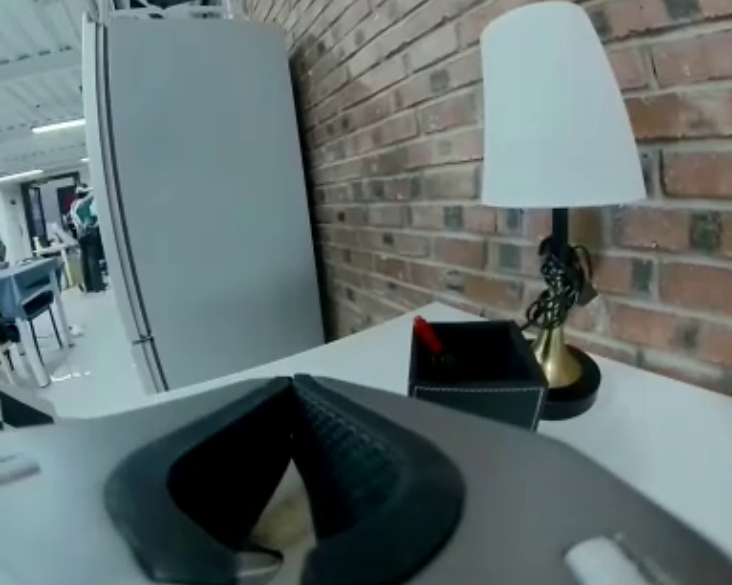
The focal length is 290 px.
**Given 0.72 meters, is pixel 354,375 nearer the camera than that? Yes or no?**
yes

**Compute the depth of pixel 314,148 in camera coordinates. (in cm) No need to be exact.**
80 centimeters.

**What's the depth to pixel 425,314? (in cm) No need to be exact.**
The camera is 56 centimeters from pixel 425,314.

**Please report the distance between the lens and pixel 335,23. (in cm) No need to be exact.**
About 53 centimeters.

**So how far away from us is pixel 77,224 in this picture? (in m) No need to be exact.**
The camera is 2.68 meters from pixel 77,224.

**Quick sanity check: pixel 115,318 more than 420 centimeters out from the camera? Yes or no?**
no

